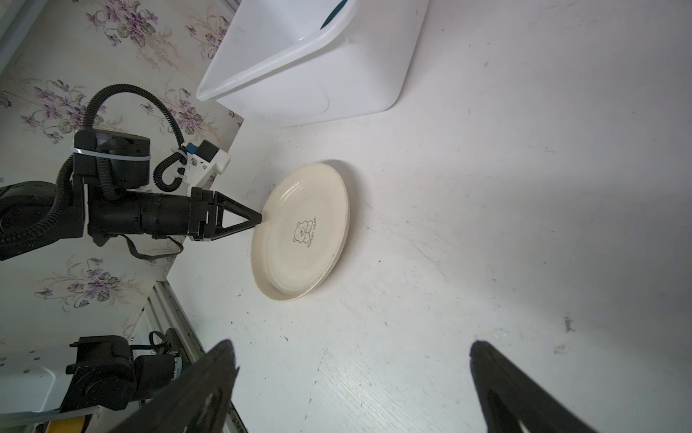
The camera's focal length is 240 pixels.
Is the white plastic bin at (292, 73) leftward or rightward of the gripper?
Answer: To line up with the white plastic bin at (292, 73), the gripper must shift left.
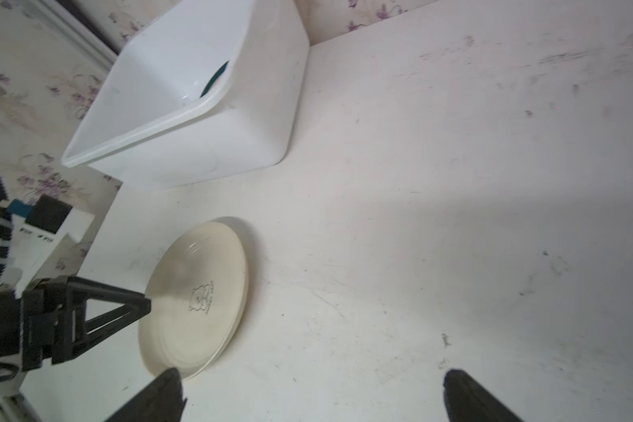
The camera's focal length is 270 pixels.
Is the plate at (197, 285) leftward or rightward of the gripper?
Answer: To line up with the plate at (197, 285), the gripper must shift left.
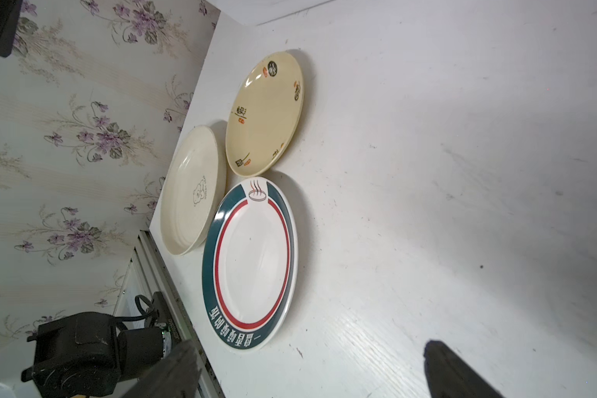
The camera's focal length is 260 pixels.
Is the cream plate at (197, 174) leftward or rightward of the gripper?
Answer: To line up with the cream plate at (197, 174), the gripper must shift left.
